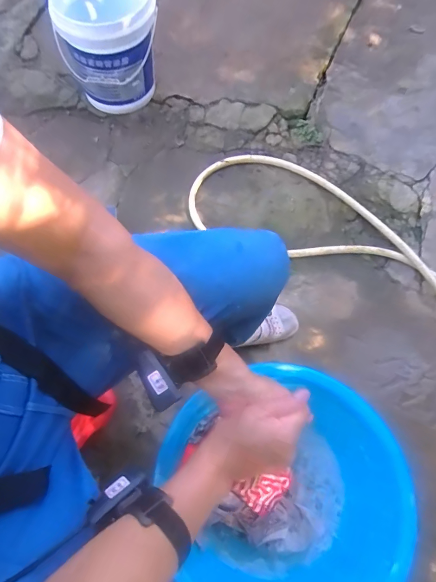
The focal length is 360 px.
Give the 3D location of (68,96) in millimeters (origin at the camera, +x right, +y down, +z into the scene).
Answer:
(-467, -598, 1137)

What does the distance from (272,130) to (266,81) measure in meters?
0.16

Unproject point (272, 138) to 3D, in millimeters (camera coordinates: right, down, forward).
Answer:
(159, -451, 1132)

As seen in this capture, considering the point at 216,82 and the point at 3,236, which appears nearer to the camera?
the point at 3,236

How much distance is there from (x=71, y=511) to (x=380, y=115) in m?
1.32

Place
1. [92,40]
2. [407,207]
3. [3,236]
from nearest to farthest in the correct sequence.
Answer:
[3,236] → [92,40] → [407,207]

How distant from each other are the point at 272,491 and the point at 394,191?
0.89m

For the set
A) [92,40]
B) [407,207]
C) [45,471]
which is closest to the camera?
[45,471]

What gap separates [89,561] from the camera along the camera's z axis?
10.65 inches

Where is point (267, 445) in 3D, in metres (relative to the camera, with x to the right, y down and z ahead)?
(0.050, 0.158, 0.354)

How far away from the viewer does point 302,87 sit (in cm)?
118.0

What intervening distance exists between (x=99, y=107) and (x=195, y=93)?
0.966 feet

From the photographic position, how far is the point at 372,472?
69.5 cm

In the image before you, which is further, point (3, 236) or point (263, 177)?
point (263, 177)

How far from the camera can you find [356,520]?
70.2 centimetres

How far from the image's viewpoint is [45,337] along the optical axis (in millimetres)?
406

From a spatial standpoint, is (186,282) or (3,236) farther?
(186,282)

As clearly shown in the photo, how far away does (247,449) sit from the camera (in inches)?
13.93

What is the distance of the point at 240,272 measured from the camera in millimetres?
412

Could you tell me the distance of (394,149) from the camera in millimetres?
1159

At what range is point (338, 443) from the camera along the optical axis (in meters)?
0.74

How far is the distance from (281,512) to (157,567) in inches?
19.59

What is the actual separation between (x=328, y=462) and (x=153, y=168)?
87.9 centimetres
